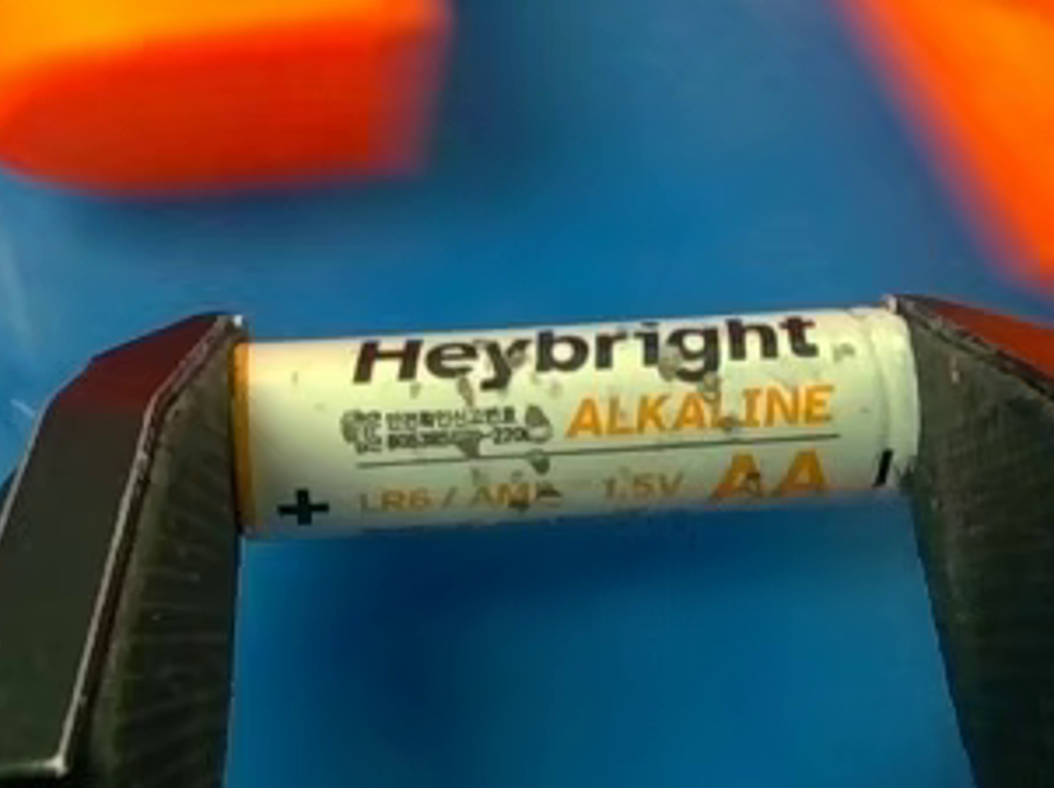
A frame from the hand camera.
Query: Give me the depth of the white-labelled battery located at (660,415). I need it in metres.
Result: 0.096 metres
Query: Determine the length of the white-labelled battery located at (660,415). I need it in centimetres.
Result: 4.6 centimetres
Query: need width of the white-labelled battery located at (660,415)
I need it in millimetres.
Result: 13 millimetres
